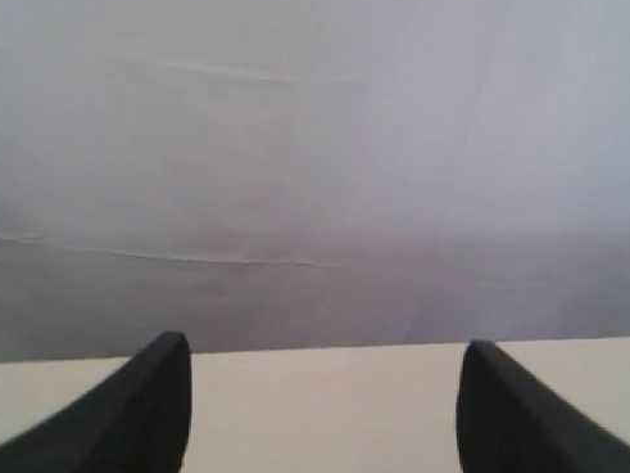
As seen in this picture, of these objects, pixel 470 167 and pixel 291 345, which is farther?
pixel 291 345

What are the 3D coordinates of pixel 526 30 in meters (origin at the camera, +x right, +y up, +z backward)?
(0.245, 0.238, -0.733)

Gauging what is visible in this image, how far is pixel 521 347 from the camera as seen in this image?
25.23 inches

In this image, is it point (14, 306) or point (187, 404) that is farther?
point (14, 306)

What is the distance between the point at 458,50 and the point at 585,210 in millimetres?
310

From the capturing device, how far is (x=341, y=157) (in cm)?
82.0

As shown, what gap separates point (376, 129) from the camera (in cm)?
79.9

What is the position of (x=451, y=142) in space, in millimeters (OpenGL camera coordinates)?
(175, 122, -814)

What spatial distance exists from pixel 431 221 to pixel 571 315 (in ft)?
1.023

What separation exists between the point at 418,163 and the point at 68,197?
0.460m

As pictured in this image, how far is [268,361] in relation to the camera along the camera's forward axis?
0.600 meters

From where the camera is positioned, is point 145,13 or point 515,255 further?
point 515,255

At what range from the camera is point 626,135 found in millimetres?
819

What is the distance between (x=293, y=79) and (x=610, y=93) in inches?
15.36

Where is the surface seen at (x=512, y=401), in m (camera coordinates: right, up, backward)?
(0.029, -0.025, -0.095)

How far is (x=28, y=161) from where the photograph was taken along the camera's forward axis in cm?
79.1

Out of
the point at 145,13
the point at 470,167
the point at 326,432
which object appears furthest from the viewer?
the point at 470,167

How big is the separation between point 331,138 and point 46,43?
348 mm

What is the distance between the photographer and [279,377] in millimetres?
584

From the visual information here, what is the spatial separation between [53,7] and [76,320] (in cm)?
47.2

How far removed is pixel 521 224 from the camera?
897 millimetres

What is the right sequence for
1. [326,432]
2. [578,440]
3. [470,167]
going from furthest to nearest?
1. [470,167]
2. [326,432]
3. [578,440]

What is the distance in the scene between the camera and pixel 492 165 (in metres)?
0.837
